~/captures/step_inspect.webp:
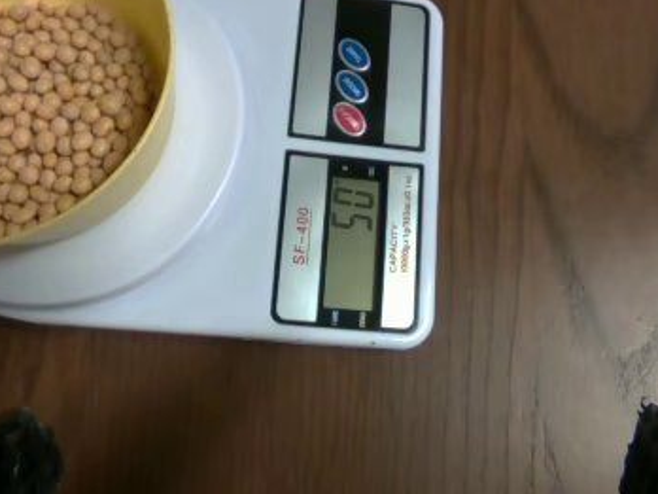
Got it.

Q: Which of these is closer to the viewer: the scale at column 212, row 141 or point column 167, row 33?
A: point column 167, row 33
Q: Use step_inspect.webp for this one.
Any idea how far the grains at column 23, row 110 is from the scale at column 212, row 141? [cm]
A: 6.6
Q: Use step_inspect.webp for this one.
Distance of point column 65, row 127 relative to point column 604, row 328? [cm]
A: 22.1
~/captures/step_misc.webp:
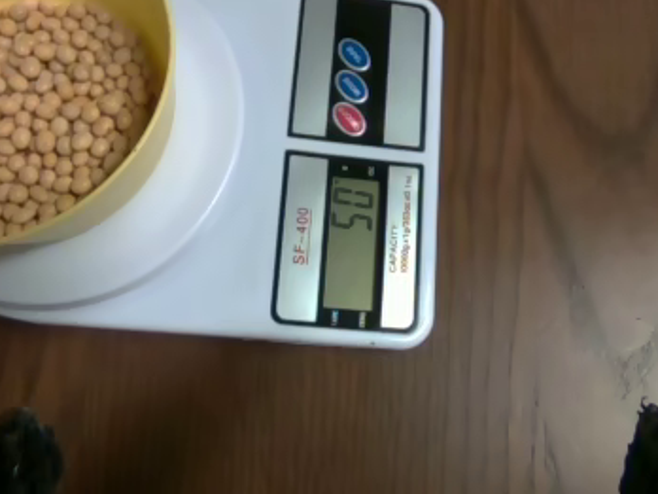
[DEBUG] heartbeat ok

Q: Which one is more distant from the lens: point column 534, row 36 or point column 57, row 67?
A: point column 534, row 36
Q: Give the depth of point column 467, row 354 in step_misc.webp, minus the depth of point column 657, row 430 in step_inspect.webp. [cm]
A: 15.5
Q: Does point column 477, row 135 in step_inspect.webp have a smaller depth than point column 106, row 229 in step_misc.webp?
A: no
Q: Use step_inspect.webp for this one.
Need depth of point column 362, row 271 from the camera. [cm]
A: 23.7
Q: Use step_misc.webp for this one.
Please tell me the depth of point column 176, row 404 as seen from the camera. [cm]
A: 24.7
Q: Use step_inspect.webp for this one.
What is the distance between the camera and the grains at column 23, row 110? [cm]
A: 21.9
